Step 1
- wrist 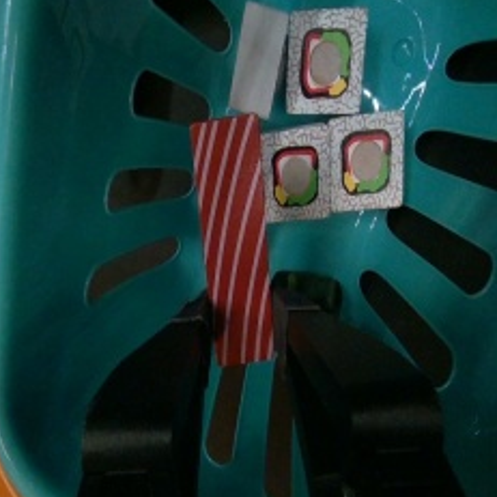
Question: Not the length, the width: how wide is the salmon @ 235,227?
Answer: 2.3 centimetres.

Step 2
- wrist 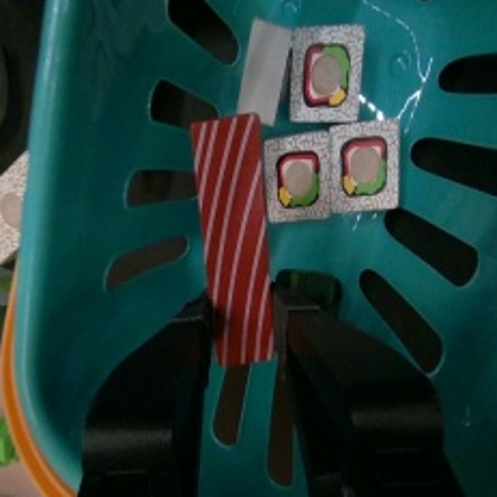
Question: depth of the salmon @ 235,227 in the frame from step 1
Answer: 12.6 centimetres.

